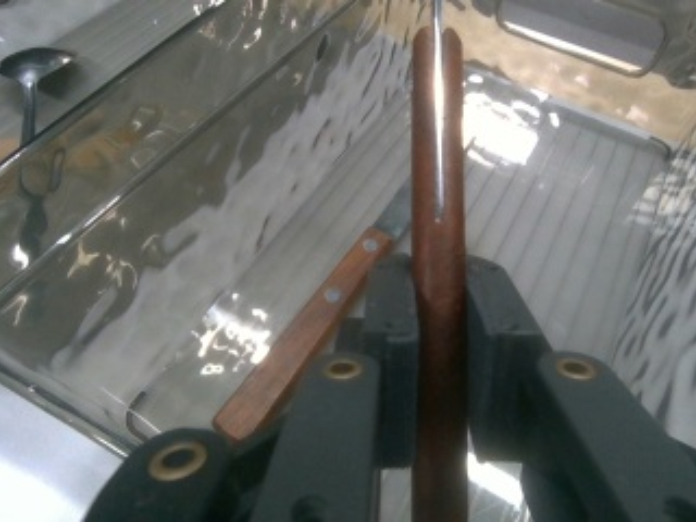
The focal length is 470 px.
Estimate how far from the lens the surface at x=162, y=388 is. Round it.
7 inches
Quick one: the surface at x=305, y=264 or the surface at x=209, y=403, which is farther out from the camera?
the surface at x=305, y=264
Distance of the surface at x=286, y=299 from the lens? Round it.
8 inches
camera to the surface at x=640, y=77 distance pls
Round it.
9 inches
